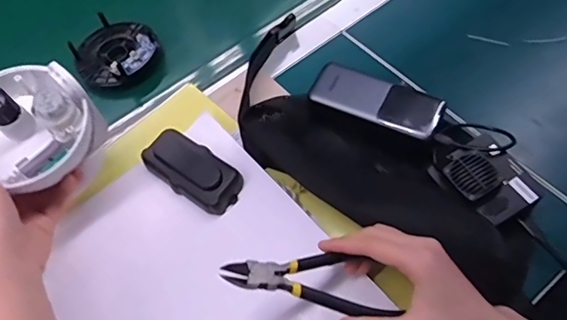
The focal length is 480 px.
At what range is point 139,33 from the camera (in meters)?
0.579

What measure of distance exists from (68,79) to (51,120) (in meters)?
0.039

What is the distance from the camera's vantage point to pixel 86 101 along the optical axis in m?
0.420

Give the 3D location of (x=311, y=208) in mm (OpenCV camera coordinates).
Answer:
(27, 48, 464)

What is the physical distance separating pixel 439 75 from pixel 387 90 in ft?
1.060

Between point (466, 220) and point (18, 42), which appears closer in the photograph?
point (466, 220)

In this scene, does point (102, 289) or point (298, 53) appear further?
point (298, 53)

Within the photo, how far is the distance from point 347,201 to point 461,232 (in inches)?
4.05

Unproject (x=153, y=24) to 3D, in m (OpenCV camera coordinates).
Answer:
(-0.268, -0.279, 0.981)

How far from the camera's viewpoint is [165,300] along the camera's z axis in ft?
1.458

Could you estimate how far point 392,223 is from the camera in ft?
1.365

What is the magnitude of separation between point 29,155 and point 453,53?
1.918 feet

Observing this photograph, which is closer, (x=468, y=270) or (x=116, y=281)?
(x=468, y=270)

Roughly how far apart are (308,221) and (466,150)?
16.1cm

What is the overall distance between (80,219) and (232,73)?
229 millimetres

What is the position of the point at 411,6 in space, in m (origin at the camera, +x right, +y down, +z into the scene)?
(0.189, -0.227, 0.702)

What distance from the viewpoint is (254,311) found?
453 millimetres

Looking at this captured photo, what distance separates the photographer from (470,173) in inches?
16.71

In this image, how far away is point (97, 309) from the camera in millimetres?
436

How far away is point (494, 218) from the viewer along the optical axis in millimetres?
411

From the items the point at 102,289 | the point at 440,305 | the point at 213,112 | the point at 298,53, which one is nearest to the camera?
the point at 440,305

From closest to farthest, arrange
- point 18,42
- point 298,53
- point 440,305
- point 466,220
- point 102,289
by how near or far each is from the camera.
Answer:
point 440,305 < point 466,220 < point 102,289 < point 298,53 < point 18,42

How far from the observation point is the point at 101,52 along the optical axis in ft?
1.904
